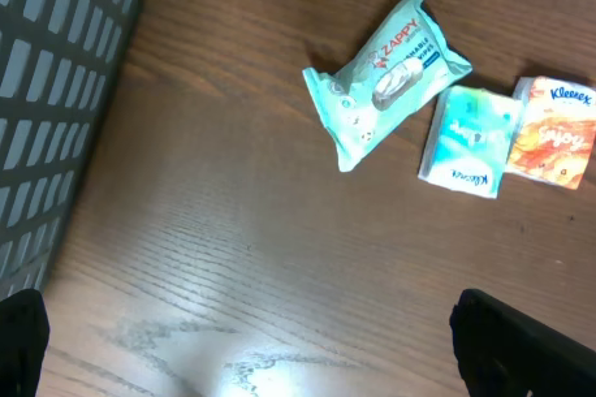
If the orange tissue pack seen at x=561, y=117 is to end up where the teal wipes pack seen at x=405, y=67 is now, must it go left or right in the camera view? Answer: Left.
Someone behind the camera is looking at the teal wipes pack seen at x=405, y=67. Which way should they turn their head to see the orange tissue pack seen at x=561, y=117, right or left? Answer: Right.
